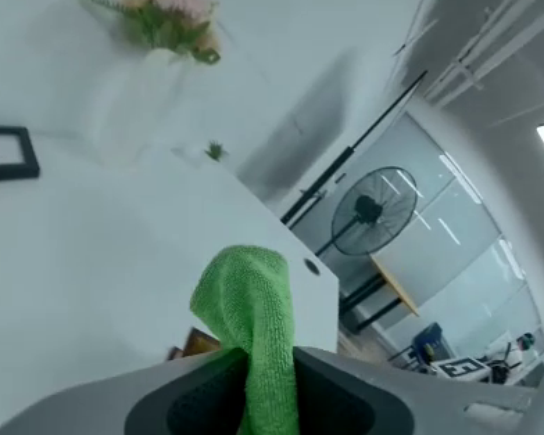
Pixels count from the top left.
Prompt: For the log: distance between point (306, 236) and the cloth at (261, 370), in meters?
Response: 2.965

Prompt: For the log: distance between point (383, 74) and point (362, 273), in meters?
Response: 2.407

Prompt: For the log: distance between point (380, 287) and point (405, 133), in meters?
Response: 2.073

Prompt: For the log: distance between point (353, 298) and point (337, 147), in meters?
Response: 1.821

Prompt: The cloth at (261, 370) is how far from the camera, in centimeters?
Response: 7.6

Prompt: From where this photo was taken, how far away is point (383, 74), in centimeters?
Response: 150.3

